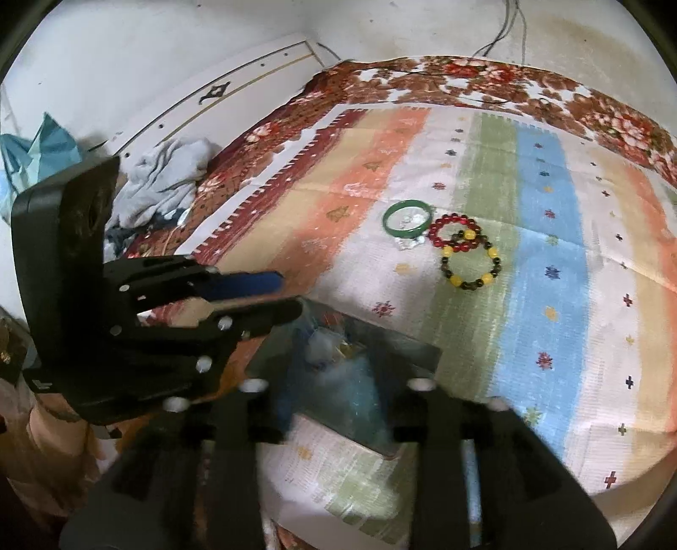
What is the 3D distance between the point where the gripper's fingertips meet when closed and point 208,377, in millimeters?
67

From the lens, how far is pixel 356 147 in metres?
0.516

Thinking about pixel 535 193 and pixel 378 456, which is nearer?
pixel 378 456

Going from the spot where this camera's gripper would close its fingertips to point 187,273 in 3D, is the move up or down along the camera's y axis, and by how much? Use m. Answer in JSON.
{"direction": "up", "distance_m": 0.037}

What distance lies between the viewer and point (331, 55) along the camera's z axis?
946mm

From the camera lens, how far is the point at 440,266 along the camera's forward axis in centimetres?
29.7

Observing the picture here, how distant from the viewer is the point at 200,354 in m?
0.104

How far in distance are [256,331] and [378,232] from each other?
10.34 inches

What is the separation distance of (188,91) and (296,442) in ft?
3.371

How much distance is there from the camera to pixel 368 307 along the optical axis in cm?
29.1

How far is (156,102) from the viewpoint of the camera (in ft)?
1.847

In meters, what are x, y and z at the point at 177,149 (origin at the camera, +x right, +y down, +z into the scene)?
(-0.449, -0.346, 0.559)

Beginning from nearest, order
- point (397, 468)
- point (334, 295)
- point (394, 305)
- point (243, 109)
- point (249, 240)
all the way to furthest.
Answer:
1. point (397, 468)
2. point (394, 305)
3. point (334, 295)
4. point (249, 240)
5. point (243, 109)

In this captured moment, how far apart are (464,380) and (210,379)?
8.72 inches

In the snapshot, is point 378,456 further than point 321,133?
No

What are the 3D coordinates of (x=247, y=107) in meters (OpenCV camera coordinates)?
(-0.343, -0.627, 0.792)

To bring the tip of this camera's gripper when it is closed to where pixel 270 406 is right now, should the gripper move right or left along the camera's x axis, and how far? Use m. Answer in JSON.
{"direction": "left", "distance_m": 0.024}

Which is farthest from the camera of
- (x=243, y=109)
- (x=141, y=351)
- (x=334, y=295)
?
(x=243, y=109)

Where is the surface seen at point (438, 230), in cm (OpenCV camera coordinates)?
(13.5, -5.8, 33.1)

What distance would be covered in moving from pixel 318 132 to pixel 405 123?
0.229 metres

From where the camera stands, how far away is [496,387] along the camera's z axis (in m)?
0.199

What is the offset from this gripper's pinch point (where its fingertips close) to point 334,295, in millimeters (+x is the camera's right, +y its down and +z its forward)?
(-6, -11, 181)

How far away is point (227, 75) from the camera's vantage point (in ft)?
2.305

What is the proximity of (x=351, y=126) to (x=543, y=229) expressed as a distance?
0.519 m

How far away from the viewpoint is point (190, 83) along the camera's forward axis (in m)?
0.620

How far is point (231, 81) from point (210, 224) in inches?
27.22

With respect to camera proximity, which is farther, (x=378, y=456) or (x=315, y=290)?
(x=315, y=290)
